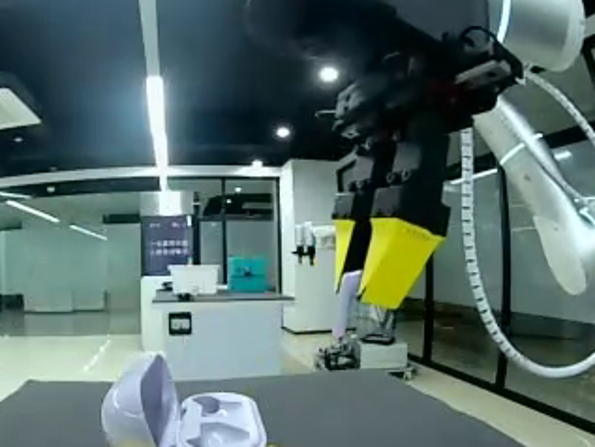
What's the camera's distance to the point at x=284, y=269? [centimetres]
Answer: around 492 centimetres
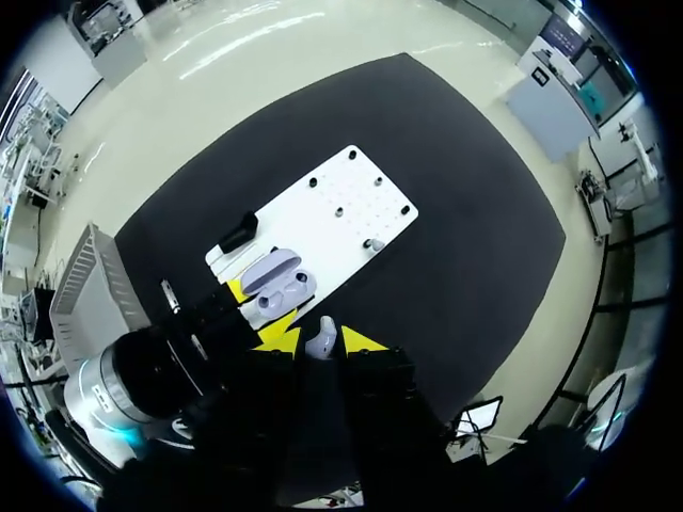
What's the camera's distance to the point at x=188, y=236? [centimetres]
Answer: around 31 centimetres
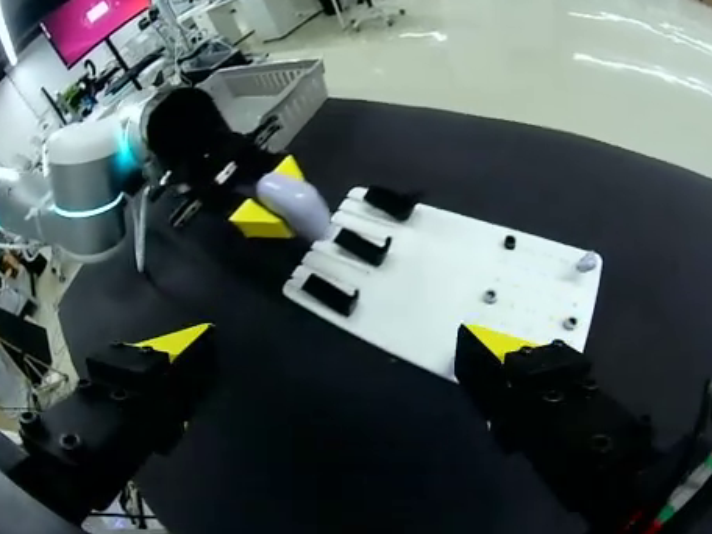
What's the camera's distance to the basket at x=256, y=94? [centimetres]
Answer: around 63 centimetres
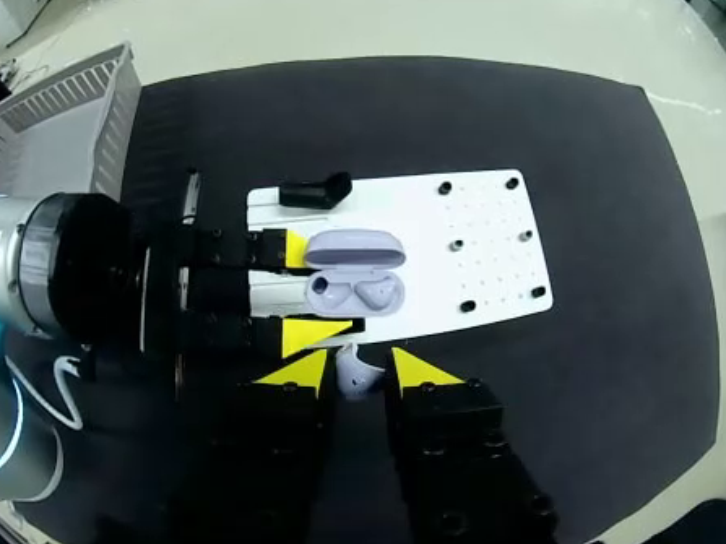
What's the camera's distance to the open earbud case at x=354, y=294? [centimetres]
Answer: around 17 centimetres
